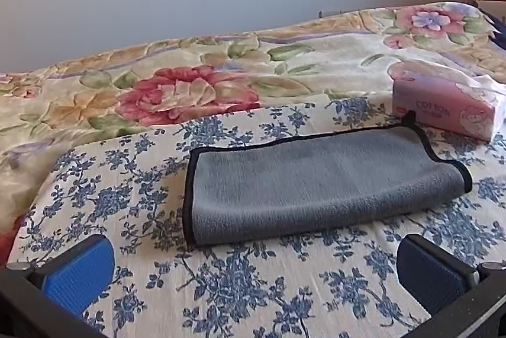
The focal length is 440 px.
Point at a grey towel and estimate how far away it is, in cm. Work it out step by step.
Position in the image: (321, 185)
Edges: (184, 200), (460, 163)
Size in pixels = √((460 − 184)² + (200 − 163)²) = 278 px
True size ≈ 29.5 cm
Depth = focal length × true size ÷ size in pixels = 440 × 29.5 ÷ 278 = 46.7 cm
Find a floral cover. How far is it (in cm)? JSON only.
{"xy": [183, 88], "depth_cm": 85.3}
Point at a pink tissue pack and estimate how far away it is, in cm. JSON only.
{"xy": [448, 105], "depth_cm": 55.6}
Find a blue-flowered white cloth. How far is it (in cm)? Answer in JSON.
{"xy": [254, 295], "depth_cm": 35.8}
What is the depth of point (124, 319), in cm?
34.0
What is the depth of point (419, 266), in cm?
12.0
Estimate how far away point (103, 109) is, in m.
0.803
